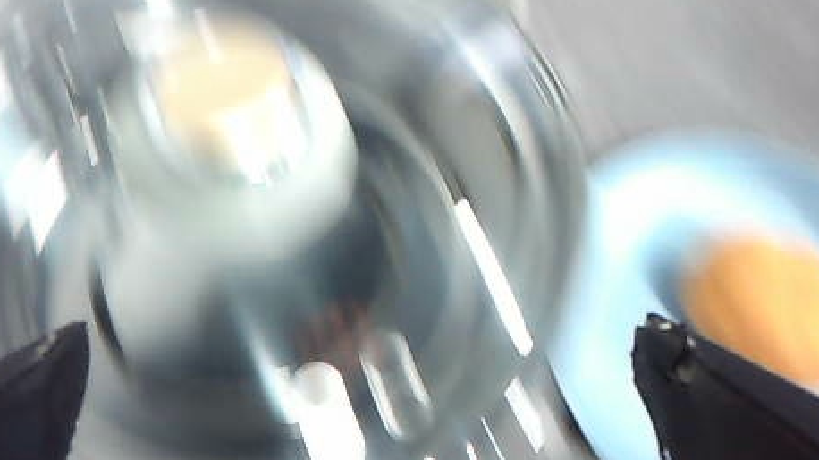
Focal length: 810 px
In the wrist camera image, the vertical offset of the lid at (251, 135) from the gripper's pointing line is 3 millimetres up.
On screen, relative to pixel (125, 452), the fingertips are higher.
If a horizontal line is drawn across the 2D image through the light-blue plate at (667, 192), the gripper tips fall below it.
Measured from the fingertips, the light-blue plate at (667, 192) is 336 millimetres away.
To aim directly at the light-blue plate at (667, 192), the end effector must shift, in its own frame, down.
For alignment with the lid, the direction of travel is left.
